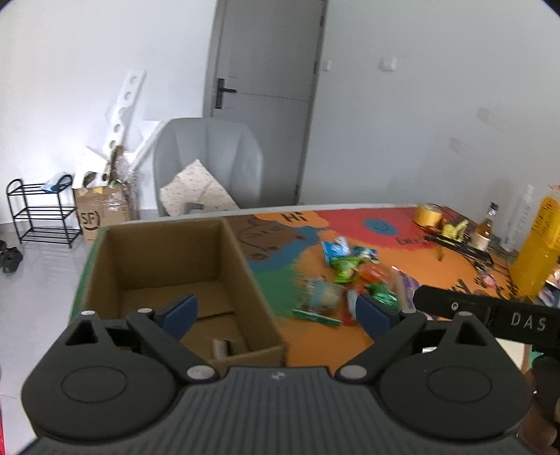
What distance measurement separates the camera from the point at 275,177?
7.040 feet

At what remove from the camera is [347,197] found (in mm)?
1653

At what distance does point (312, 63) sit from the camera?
1741 millimetres

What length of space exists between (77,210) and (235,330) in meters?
1.70

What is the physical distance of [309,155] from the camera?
2057 mm

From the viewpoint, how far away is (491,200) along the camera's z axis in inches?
29.09

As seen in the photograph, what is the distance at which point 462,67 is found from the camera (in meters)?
0.72

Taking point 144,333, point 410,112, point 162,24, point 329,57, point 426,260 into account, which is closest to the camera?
point 144,333

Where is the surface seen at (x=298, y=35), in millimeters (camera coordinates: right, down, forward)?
(168, -1552, 1584)

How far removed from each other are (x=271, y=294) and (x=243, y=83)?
1.78m

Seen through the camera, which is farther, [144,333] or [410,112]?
[410,112]

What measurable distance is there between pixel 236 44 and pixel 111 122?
1.03m

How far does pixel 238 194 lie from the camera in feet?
3.65

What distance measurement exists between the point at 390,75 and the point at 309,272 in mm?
1304

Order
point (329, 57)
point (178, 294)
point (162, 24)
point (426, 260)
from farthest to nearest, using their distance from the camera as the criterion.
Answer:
point (329, 57) > point (162, 24) > point (426, 260) > point (178, 294)

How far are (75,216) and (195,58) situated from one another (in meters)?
1.44

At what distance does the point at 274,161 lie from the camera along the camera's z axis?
2.07 meters

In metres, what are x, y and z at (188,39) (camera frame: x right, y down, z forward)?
(-0.618, -1.360, 1.352)

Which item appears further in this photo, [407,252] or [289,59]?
[289,59]

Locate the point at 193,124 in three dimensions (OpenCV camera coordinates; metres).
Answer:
(-0.363, -0.480, 1.017)

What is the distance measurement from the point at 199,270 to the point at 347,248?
0.26 m

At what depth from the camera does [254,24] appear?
1.45 metres

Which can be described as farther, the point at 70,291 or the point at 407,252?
the point at 70,291
